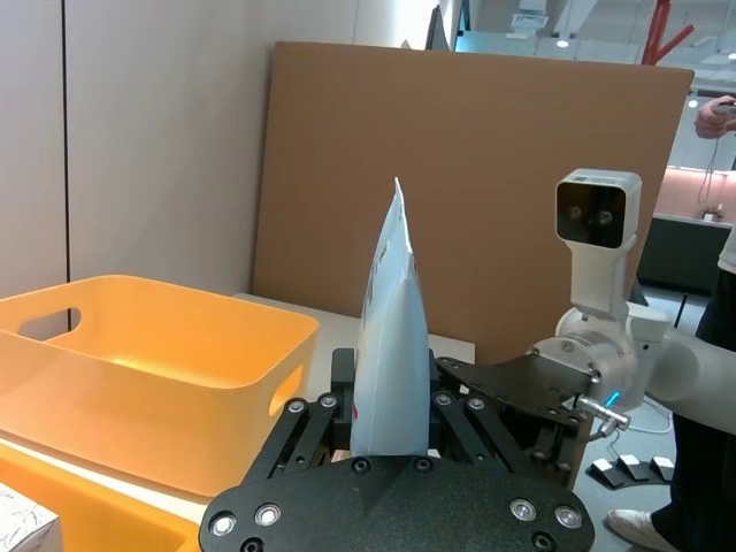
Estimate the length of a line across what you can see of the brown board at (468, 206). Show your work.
Real size ≈ 50.5 cm
Edge pixels: (457, 338), (481, 55)
Size in the image = √((481 − 457)² + (338 − 55)²) = 284 px
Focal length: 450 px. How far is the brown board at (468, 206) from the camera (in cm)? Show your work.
Distance = focal length × real size / size in the image = 450 × 50.5 / 284 = 80.0 cm
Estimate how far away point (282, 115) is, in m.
0.882
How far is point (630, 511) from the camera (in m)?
1.277
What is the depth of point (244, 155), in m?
0.863
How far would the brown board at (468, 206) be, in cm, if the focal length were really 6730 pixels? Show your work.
Distance = focal length × real size / size in the image = 6730 × 50.5 / 284 = 1196.7 cm
